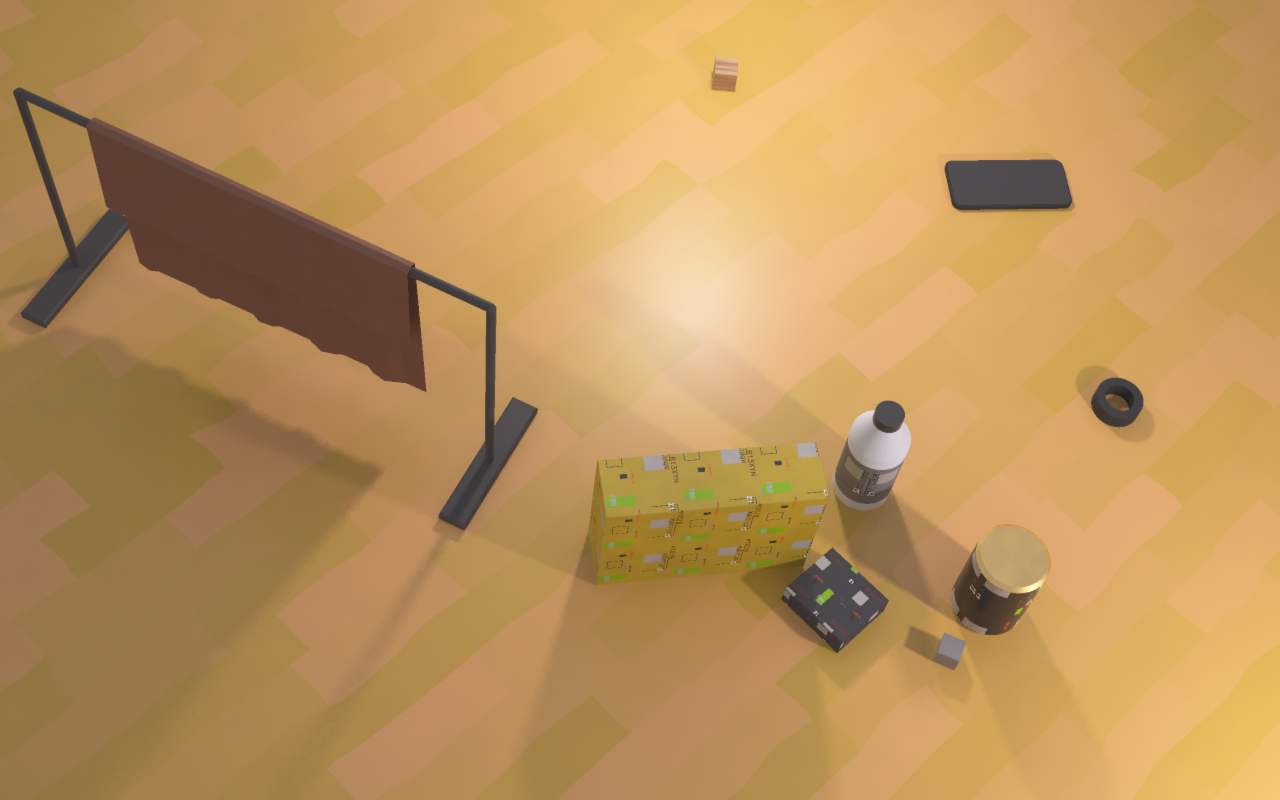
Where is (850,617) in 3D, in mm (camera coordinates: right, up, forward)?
(209, -216, 1698)

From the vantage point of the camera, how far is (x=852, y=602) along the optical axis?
5.598ft

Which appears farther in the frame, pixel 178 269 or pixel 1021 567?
pixel 178 269

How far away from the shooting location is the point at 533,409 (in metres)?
1.810

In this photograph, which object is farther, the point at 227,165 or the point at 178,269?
the point at 227,165

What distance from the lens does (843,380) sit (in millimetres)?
1875

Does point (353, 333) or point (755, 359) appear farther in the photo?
point (755, 359)

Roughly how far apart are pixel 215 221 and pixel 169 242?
5.42 inches

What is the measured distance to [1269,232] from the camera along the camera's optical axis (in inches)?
80.04

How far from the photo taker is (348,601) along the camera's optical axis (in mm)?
1692

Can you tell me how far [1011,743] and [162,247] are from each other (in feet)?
3.245

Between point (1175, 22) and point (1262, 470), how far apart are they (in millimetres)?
659

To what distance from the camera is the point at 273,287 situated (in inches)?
67.57

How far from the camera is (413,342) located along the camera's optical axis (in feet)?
5.505

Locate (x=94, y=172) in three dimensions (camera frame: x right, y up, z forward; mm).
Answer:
(-618, 258, 1938)

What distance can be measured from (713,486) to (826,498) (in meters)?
0.108

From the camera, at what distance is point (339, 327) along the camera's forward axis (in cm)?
172.4
